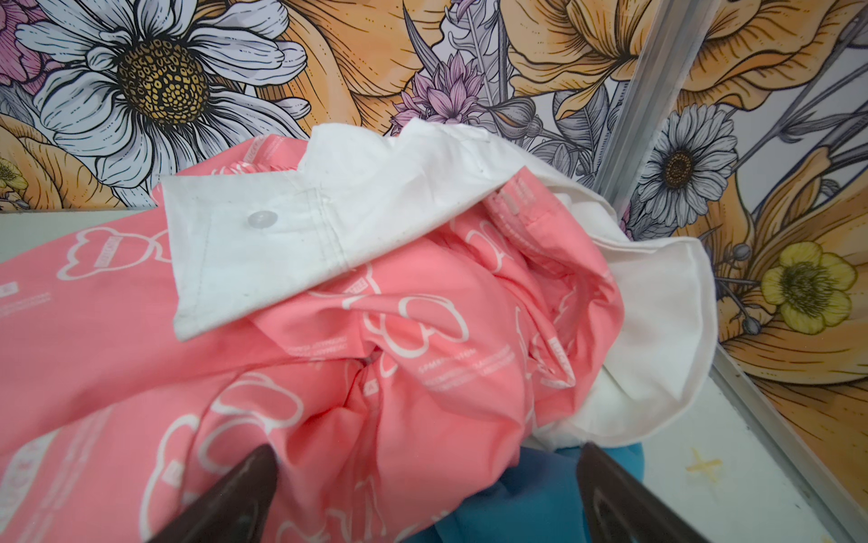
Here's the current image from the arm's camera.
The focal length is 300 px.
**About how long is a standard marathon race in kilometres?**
A standard marathon is about 42.2 kilometres long.

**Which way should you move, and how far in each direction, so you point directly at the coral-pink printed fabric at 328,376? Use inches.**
1.4 inches left and 0.3 inches up.

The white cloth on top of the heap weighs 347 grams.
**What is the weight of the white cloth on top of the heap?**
The white cloth weighs 347 grams.

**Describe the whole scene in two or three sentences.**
A crumpled heap of coral-pink fabric with white printed outlines lies on a pale surface, with a white cloth draped over it and some blue material underneath. Behind it are panels decorated with large illustrated flowers in orange, white, purple and yellow. Two dark, blurry gripper fingers show at the bottom edge.

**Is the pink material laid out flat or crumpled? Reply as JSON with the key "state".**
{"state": "crumpled"}

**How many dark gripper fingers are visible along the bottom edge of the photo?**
Two gripper fingers

